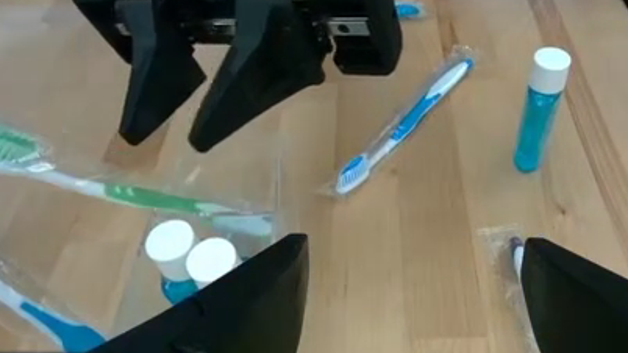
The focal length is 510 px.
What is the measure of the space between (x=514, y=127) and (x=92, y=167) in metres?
0.34

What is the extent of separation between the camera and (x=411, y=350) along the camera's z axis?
0.29 m

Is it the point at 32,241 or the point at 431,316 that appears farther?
the point at 32,241

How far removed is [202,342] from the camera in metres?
0.06

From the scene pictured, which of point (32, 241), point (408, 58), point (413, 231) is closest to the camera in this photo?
point (413, 231)

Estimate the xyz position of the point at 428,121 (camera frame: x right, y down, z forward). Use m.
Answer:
(0.093, -0.045, 0.400)

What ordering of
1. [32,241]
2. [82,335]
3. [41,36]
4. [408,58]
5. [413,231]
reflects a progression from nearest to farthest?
[82,335] → [413,231] → [32,241] → [408,58] → [41,36]

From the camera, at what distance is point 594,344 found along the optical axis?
7.5 cm

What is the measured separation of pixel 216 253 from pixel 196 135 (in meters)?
0.05

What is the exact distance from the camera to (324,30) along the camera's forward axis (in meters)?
0.26

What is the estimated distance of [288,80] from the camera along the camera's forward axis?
270 mm

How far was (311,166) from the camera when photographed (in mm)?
387

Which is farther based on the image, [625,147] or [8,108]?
[8,108]

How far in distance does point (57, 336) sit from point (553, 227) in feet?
0.93

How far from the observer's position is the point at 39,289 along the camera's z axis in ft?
1.15

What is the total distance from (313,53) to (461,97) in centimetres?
19.7

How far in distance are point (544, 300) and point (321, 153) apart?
30.8cm

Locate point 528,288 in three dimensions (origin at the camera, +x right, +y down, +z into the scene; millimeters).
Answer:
(44, 23, 99)

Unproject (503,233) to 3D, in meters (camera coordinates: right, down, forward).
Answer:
(0.126, 0.038, 0.325)

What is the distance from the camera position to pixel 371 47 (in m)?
0.26

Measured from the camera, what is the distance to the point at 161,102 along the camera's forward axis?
0.28 meters

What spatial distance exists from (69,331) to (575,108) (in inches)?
14.73

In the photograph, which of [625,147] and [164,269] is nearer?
[164,269]
